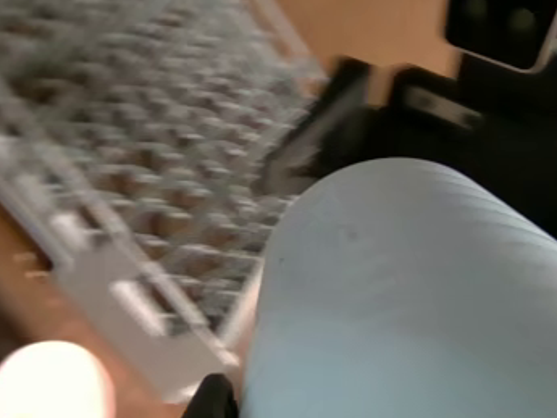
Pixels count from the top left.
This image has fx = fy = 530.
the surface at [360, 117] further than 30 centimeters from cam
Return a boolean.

False

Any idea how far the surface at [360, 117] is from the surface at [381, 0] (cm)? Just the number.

63.9

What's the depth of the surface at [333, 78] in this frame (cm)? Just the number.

23.3

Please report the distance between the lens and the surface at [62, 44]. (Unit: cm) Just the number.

52.5

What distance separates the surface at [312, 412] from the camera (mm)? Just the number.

61

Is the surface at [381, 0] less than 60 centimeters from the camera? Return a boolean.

False

